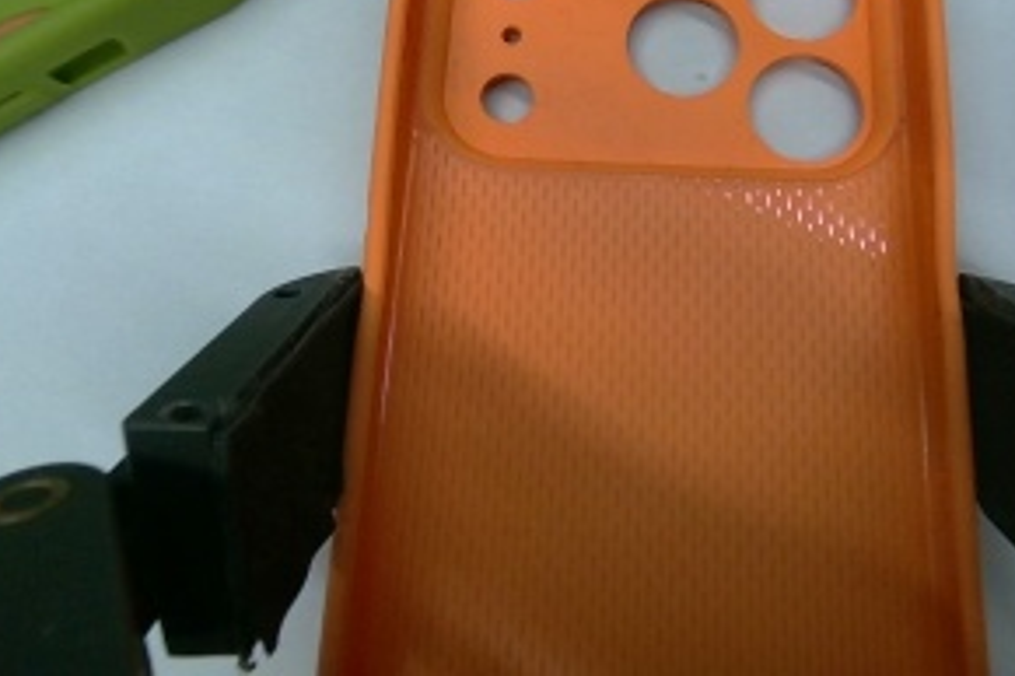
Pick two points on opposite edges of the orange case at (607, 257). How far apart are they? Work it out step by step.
Physical span: about 6.5 cm
Endpoints: (369, 257), (950, 257)
Span in the image = 950 - 369 = 581 px
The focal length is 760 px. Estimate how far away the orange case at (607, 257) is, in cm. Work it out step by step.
Distance = focal length * physical span / span in the image = 760 * 6.5 / 581 = 8.5 cm
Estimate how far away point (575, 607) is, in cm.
8.2
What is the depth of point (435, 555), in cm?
8.3
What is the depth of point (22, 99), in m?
0.11
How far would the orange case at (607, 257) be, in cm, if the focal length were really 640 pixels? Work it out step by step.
Distance = focal length * physical span / span in the image = 640 * 6.5 / 581 = 7.2 cm
